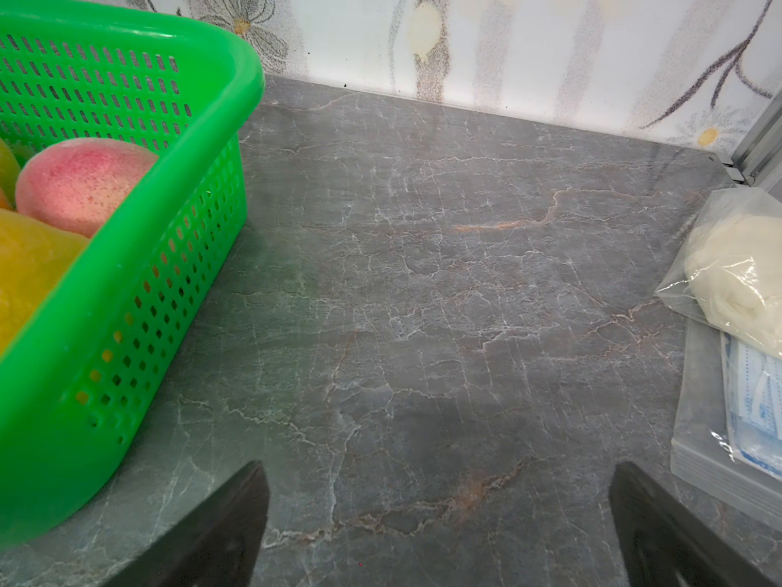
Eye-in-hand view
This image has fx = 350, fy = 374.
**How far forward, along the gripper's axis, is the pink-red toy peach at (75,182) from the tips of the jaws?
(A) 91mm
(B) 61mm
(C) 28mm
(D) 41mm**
(A) 91mm

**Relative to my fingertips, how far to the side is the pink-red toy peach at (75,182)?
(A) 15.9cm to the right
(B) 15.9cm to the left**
(B) 15.9cm to the left

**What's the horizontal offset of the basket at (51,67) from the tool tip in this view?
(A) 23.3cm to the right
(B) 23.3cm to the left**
(B) 23.3cm to the left

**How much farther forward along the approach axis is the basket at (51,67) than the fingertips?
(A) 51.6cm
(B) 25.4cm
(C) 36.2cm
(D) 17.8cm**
(D) 17.8cm

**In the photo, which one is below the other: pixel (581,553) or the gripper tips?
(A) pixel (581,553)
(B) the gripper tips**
(A) pixel (581,553)

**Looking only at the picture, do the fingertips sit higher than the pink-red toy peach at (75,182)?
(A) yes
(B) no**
(B) no

